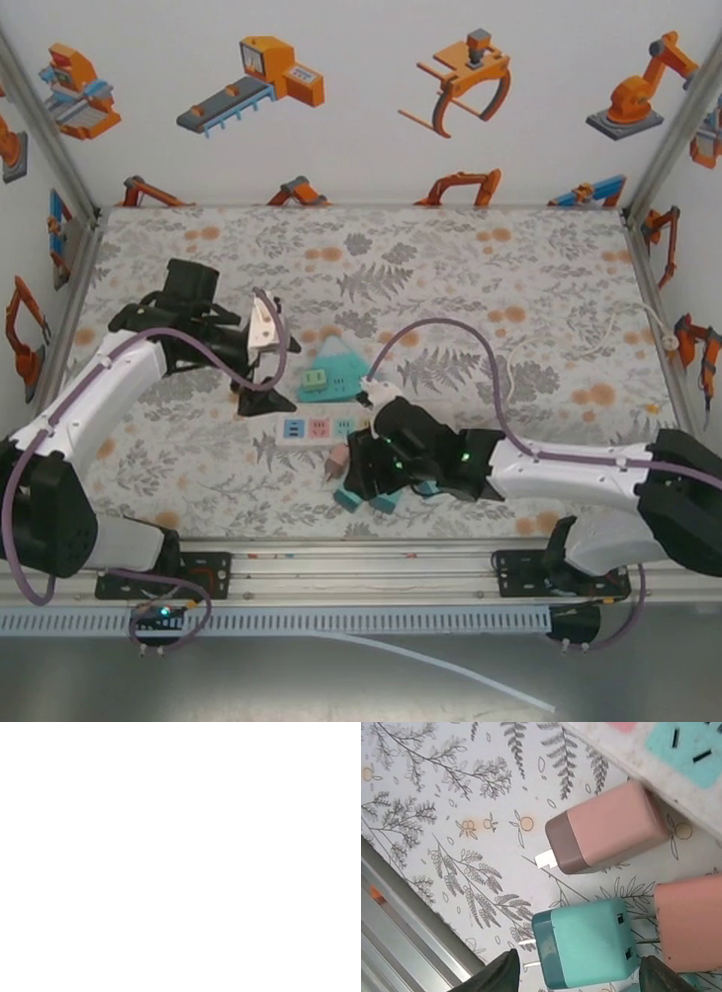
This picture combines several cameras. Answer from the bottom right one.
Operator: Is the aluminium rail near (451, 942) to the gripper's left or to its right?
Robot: left
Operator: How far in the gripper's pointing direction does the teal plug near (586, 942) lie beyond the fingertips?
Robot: ~1.1in
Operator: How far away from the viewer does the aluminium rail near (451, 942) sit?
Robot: ~10.2in
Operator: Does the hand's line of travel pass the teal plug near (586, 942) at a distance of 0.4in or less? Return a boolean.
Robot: false
